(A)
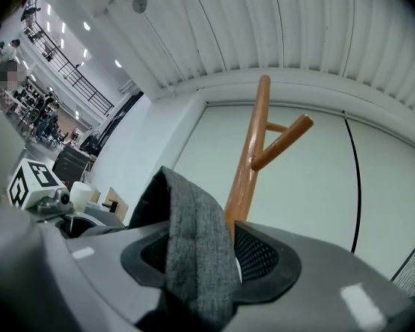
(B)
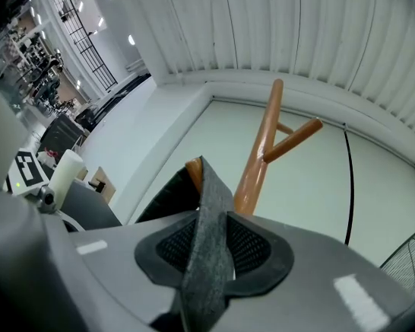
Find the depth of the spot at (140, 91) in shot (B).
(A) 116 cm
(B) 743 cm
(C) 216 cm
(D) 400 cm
C

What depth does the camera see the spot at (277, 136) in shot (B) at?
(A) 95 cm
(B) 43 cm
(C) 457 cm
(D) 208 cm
A

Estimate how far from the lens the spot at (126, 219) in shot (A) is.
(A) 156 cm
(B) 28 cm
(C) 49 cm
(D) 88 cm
D

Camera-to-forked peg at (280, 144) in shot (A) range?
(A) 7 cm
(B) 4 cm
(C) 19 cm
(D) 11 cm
D

